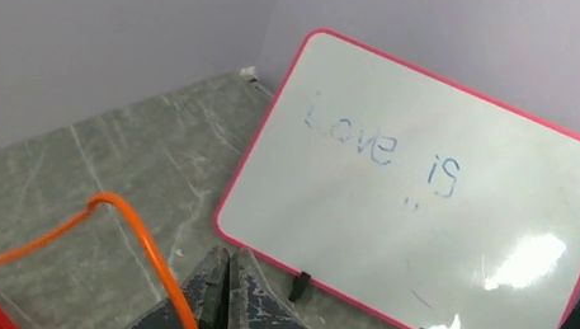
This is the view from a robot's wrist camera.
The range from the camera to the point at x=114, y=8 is 67.9 cm.
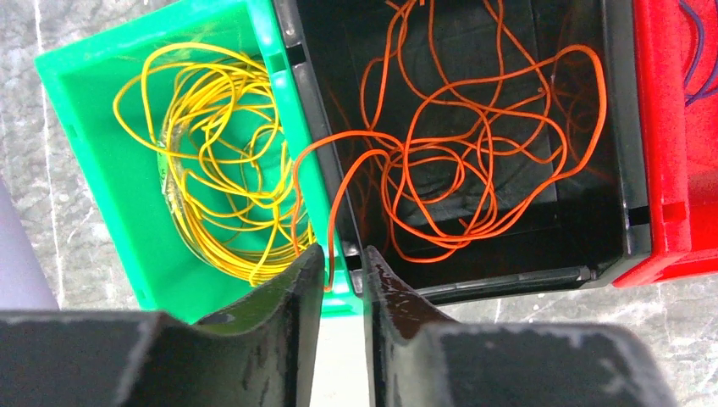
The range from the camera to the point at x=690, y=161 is 19.1 cm.
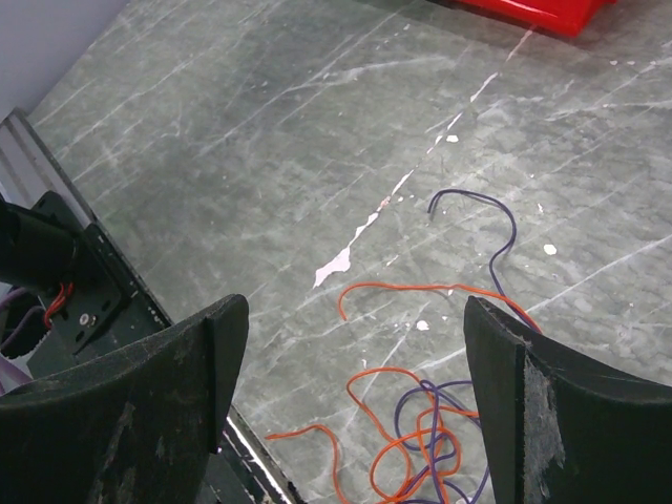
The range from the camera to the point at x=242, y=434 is 32.8 cm.
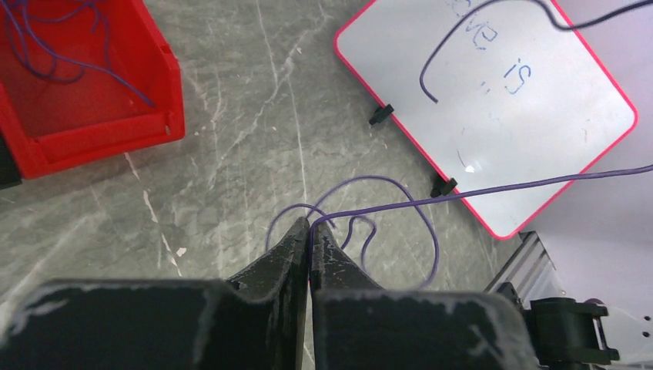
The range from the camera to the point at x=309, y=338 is 5.1 cm.
